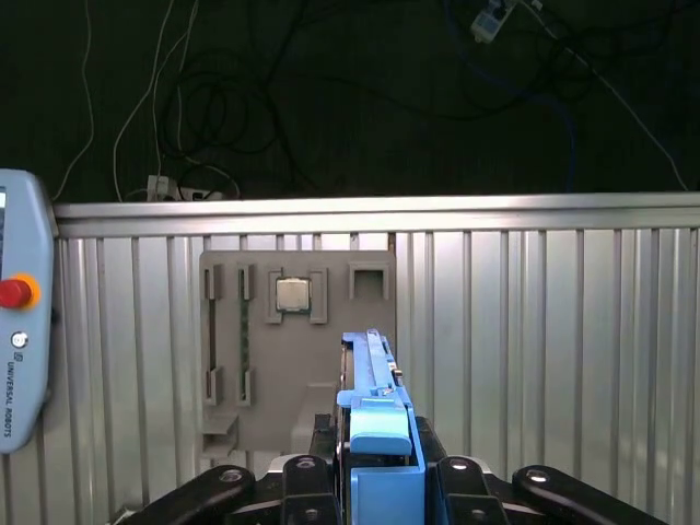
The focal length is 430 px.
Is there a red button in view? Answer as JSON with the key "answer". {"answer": "yes"}
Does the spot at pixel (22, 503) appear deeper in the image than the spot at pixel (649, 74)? no
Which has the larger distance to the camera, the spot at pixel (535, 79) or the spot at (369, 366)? the spot at pixel (535, 79)
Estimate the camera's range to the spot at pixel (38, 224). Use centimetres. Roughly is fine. approximately 44 cm
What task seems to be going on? Robotic assembly of computer parts
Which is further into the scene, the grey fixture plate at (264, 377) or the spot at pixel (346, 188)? the spot at pixel (346, 188)
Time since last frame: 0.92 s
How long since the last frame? 0.92 s
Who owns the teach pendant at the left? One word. Unknown
